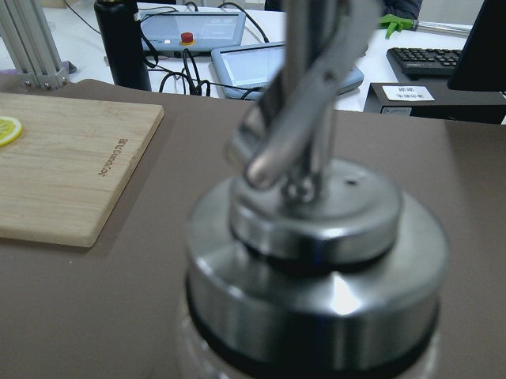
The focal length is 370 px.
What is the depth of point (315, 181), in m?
0.165
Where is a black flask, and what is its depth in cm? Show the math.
Position in the image: (116, 15)
Edges: (105, 48), (141, 42)
Apparent span = √((141 - 105)² + (48 - 42)²) = 36 px
Real span ≈ 6.5 cm
Distance = focal length · real span / apparent span = 370 · 6.5 / 36 = 66.8 cm
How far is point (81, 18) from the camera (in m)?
1.079
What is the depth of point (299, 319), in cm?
15.5
